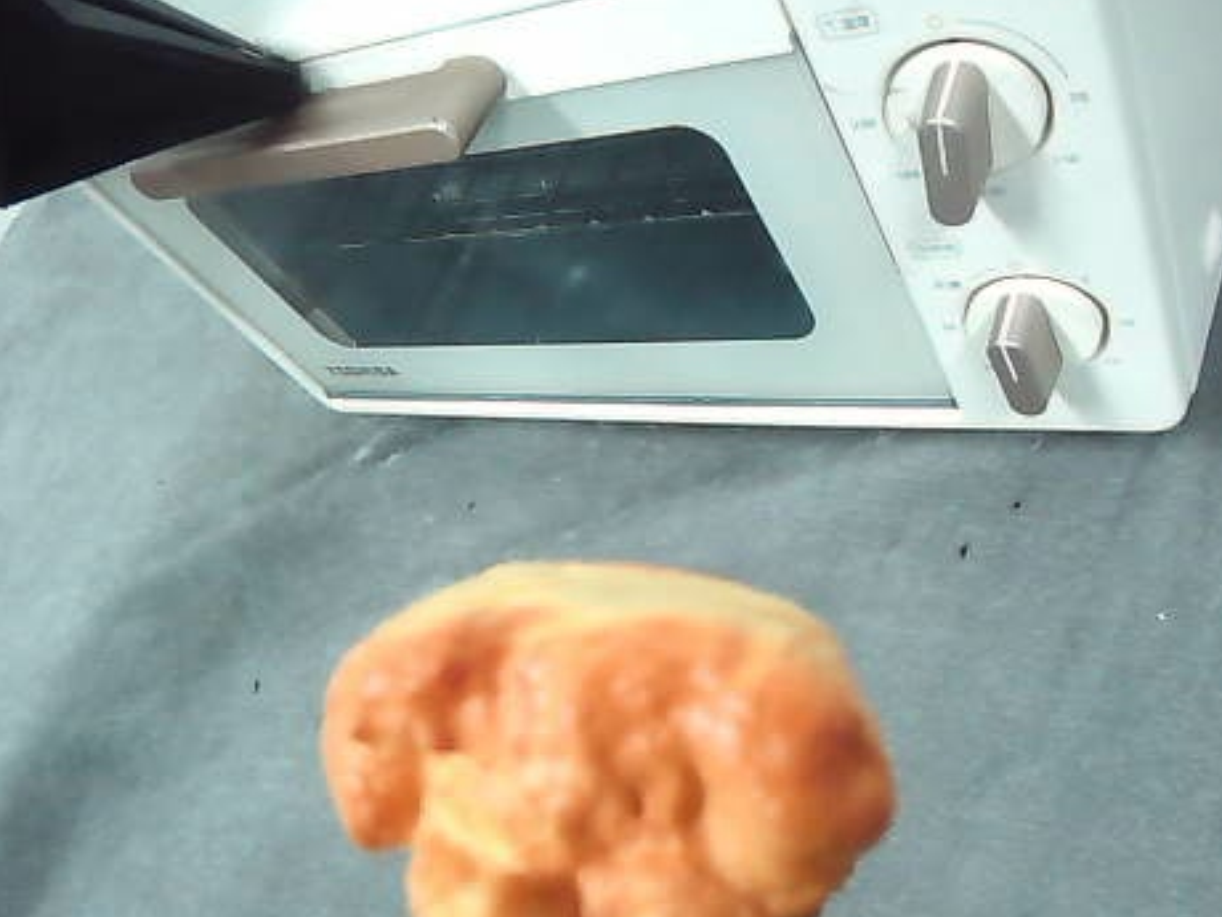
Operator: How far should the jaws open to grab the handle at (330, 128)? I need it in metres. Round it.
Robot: Looks like 0.02 m.
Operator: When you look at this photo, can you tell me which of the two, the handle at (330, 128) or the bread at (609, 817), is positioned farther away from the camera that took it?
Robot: The handle is the farther one.
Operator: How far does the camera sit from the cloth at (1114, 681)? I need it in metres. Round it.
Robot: Looks like 0.35 m.
